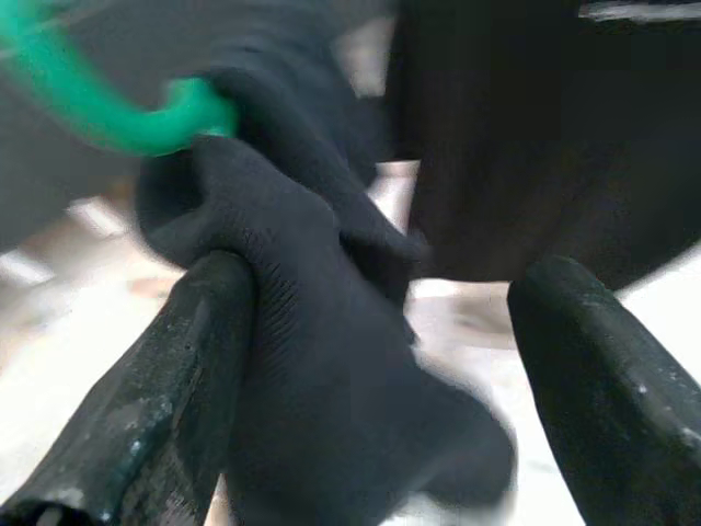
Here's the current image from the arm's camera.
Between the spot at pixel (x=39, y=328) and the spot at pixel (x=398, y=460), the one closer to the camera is the spot at pixel (x=398, y=460).
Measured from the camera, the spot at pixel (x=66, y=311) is 0.848 m away.
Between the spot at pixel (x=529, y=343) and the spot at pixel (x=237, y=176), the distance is 0.071 m.
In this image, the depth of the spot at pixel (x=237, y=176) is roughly 0.093 m.
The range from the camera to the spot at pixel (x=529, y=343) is 0.092 m.
